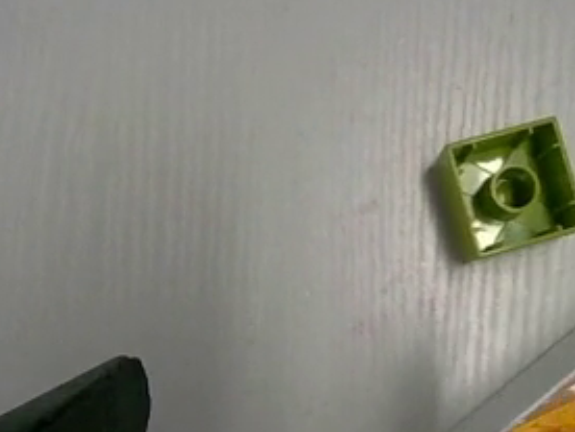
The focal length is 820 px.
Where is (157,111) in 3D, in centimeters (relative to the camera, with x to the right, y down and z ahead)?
(-3.6, -2.9, 24.1)

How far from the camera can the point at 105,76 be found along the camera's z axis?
243 mm

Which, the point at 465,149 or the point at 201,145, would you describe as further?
the point at 201,145

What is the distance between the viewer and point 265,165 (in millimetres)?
238

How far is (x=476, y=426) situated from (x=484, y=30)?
0.12 metres

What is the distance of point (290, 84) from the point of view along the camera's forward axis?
0.24m

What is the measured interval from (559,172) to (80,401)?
14.4 centimetres

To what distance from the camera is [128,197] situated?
23.8cm

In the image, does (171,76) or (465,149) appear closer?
(465,149)

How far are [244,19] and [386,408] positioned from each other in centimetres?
11.8

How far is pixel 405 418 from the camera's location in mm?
226

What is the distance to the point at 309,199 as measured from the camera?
0.24 meters

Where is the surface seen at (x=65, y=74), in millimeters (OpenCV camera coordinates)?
(-61, -39, 244)

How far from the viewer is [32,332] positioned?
0.766 ft

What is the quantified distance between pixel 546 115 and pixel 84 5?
5.39 inches

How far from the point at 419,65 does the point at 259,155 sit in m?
0.05

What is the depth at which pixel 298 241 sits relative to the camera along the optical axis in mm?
235

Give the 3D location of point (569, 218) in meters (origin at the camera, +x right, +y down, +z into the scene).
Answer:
(0.077, 0.000, 0.215)

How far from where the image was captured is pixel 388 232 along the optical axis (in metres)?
0.23
